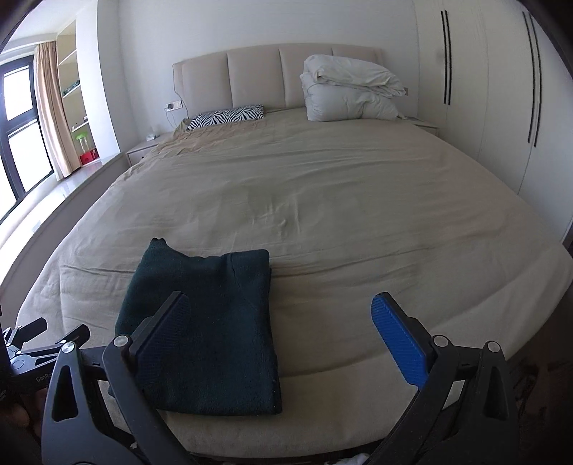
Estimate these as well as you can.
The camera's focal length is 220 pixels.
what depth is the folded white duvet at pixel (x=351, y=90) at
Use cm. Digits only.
109.4
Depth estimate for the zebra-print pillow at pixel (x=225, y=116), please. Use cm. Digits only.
149.2
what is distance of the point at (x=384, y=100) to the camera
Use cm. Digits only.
111.5
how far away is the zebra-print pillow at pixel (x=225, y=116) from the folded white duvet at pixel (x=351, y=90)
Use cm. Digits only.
93.8
